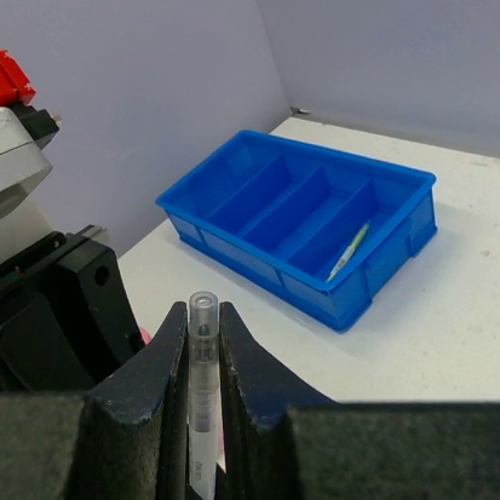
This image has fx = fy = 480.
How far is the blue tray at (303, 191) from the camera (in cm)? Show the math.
Real size ~ 20.6 cm
Edges: (256, 284), (335, 150)
Apparent size = sqrt((335 - 256)**2 + (284 - 150)**2) = 156 px
Distance = focal length * real size / apparent size = 480 * 20.6 / 156 = 63.4 cm
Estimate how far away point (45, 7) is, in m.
0.65
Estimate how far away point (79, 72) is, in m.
0.70
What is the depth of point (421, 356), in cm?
47.5
